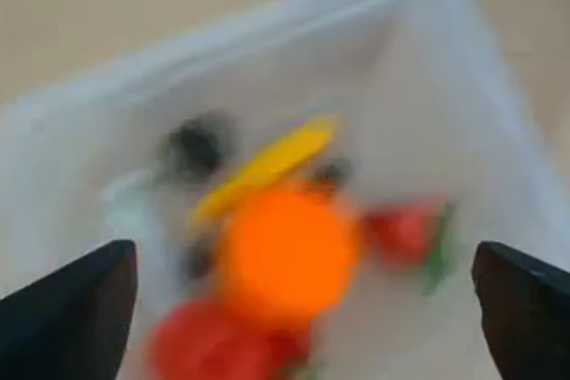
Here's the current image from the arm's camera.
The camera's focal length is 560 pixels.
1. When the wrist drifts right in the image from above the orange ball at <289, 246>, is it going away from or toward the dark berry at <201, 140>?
away from
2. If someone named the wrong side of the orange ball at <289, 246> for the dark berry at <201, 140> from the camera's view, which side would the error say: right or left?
right
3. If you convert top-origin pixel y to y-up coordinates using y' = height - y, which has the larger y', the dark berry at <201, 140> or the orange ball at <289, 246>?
the dark berry
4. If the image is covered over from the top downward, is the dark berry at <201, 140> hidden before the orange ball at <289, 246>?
yes
